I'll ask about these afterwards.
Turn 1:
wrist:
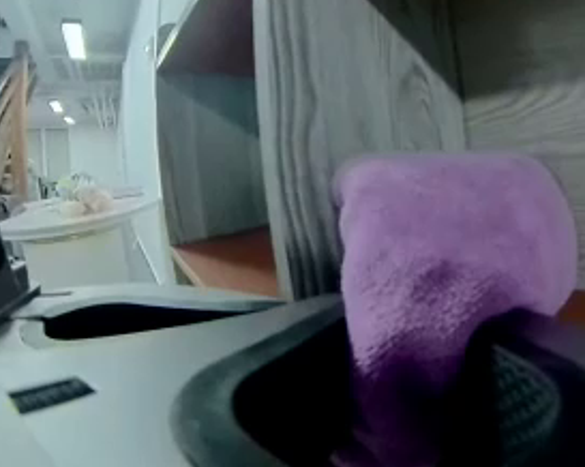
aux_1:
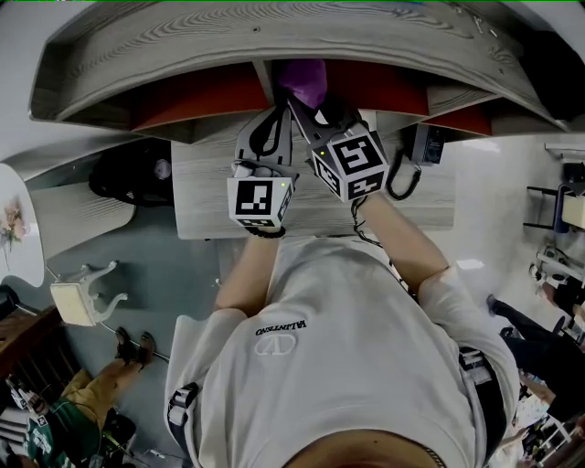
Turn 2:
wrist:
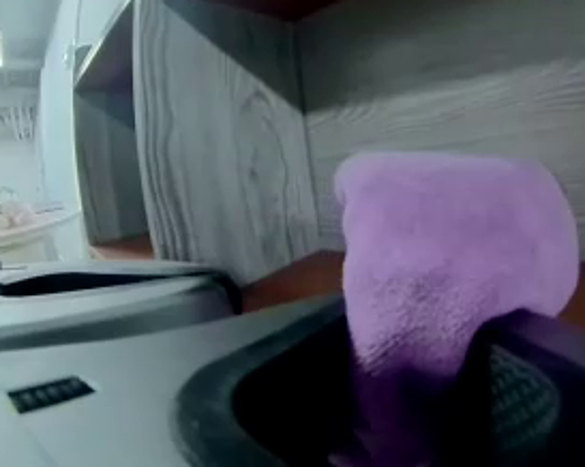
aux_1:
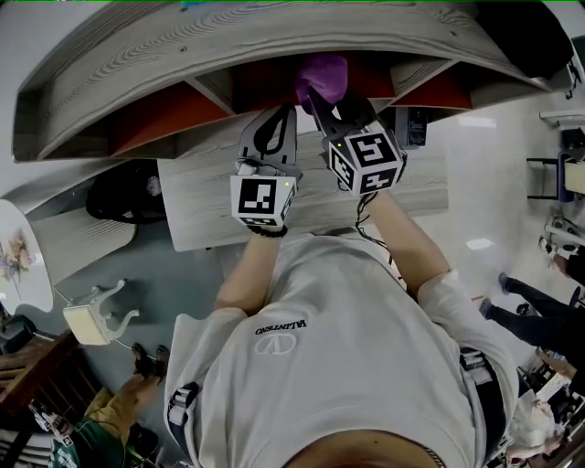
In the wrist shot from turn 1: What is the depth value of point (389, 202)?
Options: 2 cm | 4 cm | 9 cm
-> 9 cm
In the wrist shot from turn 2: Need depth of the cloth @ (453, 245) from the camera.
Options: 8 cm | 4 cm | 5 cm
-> 8 cm
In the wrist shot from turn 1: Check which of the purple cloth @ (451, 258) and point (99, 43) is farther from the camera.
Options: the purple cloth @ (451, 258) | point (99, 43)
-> point (99, 43)
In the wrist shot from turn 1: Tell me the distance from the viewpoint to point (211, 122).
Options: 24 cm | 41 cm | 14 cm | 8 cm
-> 41 cm
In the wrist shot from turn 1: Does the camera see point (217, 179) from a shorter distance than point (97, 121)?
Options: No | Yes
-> Yes
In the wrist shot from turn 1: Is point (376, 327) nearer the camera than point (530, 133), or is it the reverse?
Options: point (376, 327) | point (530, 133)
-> point (376, 327)
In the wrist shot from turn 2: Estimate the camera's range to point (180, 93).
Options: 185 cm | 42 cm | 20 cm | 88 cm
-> 20 cm
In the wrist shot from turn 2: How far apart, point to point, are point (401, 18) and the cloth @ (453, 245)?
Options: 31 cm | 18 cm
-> 18 cm
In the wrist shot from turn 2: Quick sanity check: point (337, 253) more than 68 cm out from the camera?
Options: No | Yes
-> No
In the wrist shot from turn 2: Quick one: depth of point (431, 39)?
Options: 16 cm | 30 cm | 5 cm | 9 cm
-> 16 cm
